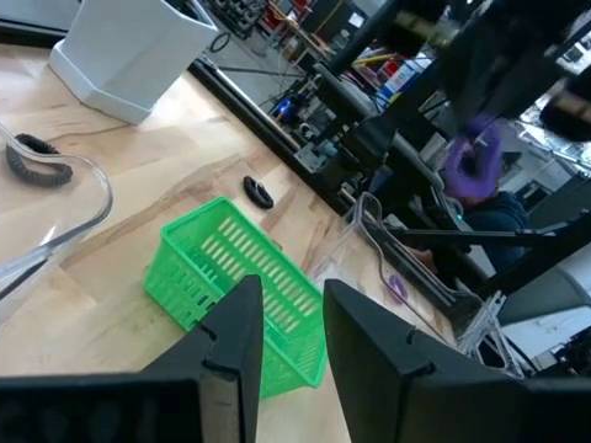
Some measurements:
Which is at a greater distance from the camera, the spot at pixel (134, 151) or the spot at pixel (553, 37)? Answer in a sentence. -> Of the spot at pixel (134, 151) and the spot at pixel (553, 37), the camera is farther from the spot at pixel (134, 151).
The spot at pixel (229, 51) or the spot at pixel (442, 214): which one is nearer the camera? Answer in a sentence. -> Between the spot at pixel (229, 51) and the spot at pixel (442, 214), the one more in the foreground is the spot at pixel (442, 214).
Which is closer to where the photo was taken from, the spot at pixel (238, 240) or the spot at pixel (502, 70)? Answer in a sentence. -> Between the spot at pixel (238, 240) and the spot at pixel (502, 70), the lens is nearest to the spot at pixel (502, 70).
Tell me the distance between the camera and the spot at pixel (323, 423). [cm] Answer in a sentence. -> From the viewpoint of this photo, the spot at pixel (323, 423) is 31.9 centimeters away.
Give an estimate of the distance between the spot at pixel (442, 214) and the spot at pixel (323, 423). [cm] Answer in a sentence. -> The spot at pixel (442, 214) and the spot at pixel (323, 423) sit about 90.0 centimeters from each other.
